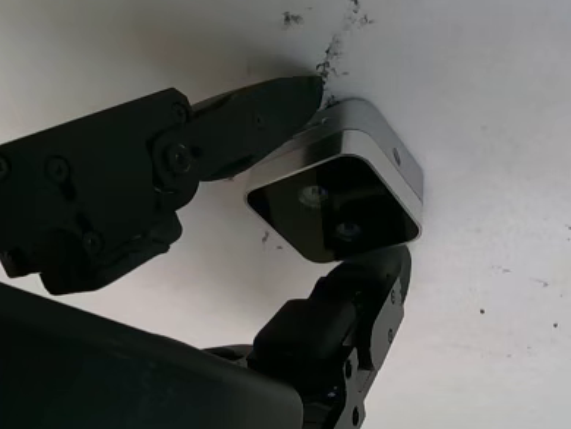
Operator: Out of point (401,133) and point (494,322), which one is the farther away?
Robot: Point (494,322).
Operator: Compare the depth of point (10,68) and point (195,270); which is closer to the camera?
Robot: Point (10,68).
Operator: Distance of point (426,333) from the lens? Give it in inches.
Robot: 10.4 inches.
